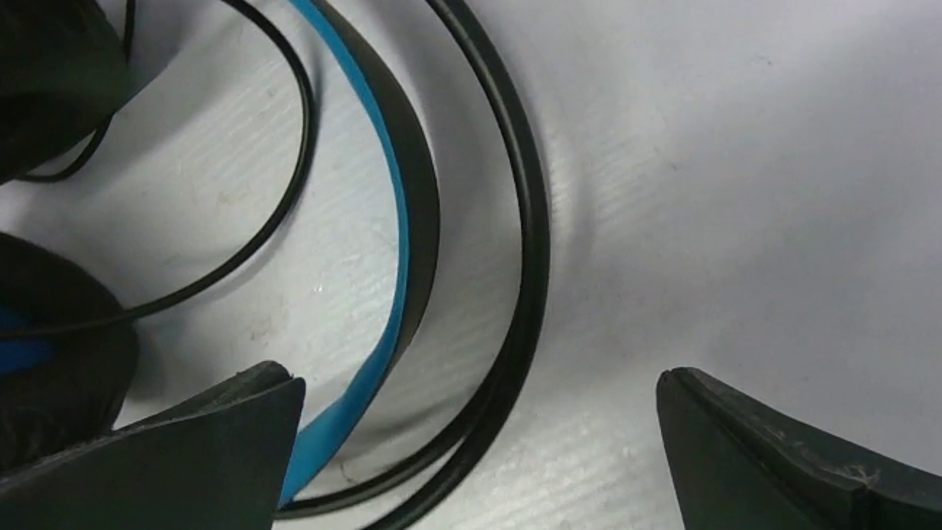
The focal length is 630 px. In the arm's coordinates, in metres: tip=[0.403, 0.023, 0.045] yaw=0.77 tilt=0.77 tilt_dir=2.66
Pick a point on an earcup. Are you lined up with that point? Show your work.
Earcup: pixel (2, 70)
Where the gripper would land if lowered vertically: (511, 345)
Gap right in the picture: about -0.106 m
Gap up in the picture: about 0.071 m
Picture right, in the arm's axes = (cos(yaw), sin(yaw)) = (cos(0.77), sin(0.77)) = (0.718, 0.696)
Picture up, in the arm's axes = (-sin(yaw), cos(yaw)) = (-0.696, 0.718)
Move = gap right * picture right + gap up * picture up = -0.106 * (0.718, 0.696) + 0.071 * (-0.696, 0.718) = (-0.126, -0.023) m
Goal = tip + move = (0.403, 0.023) + (-0.126, -0.023) = (0.277, 0.000) m
Distance to move = sqrt((-0.126)^2 + (-0.023)^2) = 0.128 m
Lined up (within 0.02 m)? 0.128 >= 0.02, so no
